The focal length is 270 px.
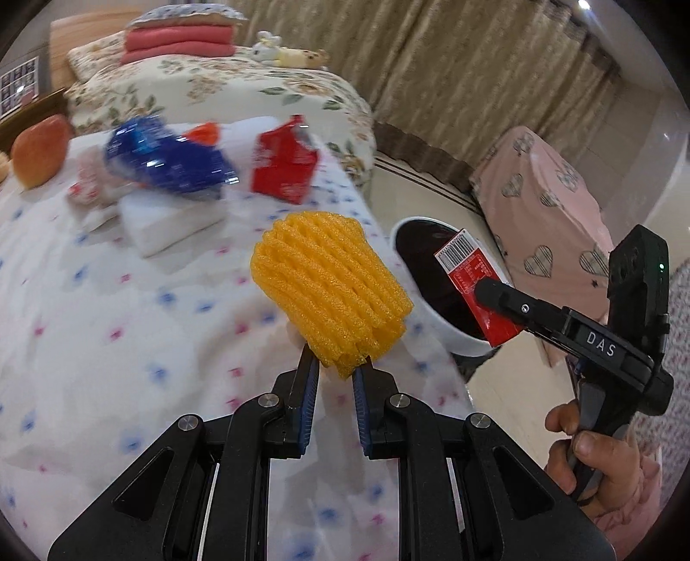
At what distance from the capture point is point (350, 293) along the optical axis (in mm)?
113

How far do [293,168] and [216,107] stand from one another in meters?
0.76

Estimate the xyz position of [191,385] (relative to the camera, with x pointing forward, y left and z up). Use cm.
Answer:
(11.9, 7.4, -5.3)

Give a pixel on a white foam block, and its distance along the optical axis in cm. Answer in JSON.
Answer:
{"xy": [173, 220], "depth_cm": 15.9}

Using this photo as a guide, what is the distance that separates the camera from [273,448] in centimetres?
6.3

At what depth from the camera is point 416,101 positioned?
1.53 metres

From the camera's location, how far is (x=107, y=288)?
0.429 feet

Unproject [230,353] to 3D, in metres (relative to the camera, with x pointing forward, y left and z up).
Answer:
(0.138, 0.057, -0.039)

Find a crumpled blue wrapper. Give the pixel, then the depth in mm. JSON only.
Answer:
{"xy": [168, 162], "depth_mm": 141}

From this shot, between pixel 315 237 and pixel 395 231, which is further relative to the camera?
pixel 395 231

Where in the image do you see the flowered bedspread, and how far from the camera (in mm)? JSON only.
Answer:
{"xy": [130, 324], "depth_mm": 125}

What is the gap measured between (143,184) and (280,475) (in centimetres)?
20.6

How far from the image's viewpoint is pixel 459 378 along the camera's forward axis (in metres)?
0.18

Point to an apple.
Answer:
(39, 149)

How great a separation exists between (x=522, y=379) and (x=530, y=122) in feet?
6.31

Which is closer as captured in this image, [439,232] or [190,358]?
[190,358]

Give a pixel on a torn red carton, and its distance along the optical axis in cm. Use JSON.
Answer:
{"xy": [283, 166], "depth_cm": 21.3}

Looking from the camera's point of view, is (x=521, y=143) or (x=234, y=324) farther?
(x=521, y=143)

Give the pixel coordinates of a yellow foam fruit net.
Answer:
[330, 287]

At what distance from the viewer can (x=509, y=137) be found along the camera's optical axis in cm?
146.5

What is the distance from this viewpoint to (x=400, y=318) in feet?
0.39

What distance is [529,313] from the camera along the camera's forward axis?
4.85 inches
